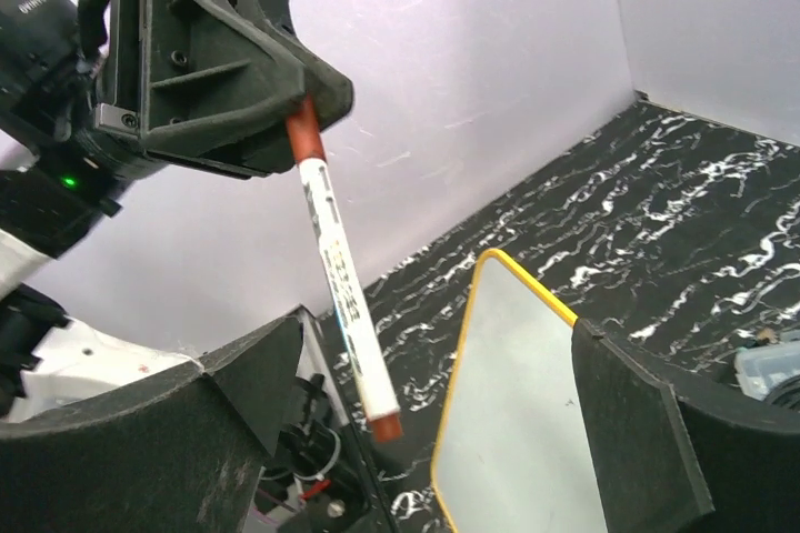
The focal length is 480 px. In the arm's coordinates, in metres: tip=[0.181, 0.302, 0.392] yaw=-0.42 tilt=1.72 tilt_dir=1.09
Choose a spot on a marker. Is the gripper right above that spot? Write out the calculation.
Marker: at (340, 267)
Where the gripper would land: below the image
Gap right in the image ≈ -0.026 m
Gap up in the image ≈ 0.022 m
Image right, in the arm's axes = (cos(yaw), sin(yaw)) = (cos(-0.42), sin(-0.42)) = (0.913, -0.408)
Image up, in the arm's axes = (-sin(yaw), cos(yaw)) = (0.408, 0.913)
Move = gap right · image right + gap up · image up = -0.026 · (0.913, -0.408) + 0.022 · (0.408, 0.913) = (-0.015, 0.031) m
New position = tip + move = (0.181, 0.302) + (-0.015, 0.031) = (0.166, 0.333) m
Length of the move = √((-0.015)² + 0.031²) = 0.034 m
Lined up (within 0.02 m)? 0.034 ≥ 0.02, so no
